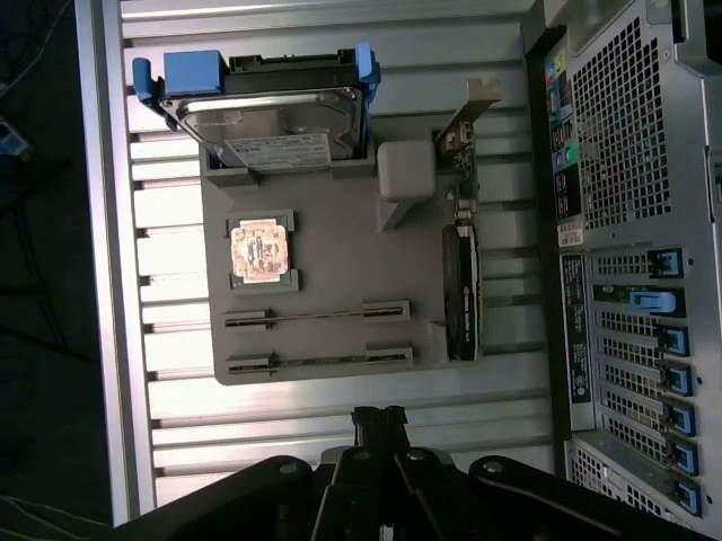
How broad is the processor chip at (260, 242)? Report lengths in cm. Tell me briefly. The processor chip at (260, 242) has a width of 4.3cm.
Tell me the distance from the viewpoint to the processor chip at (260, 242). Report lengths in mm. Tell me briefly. Seen from the camera, the processor chip at (260, 242) lies at a depth of 345mm.
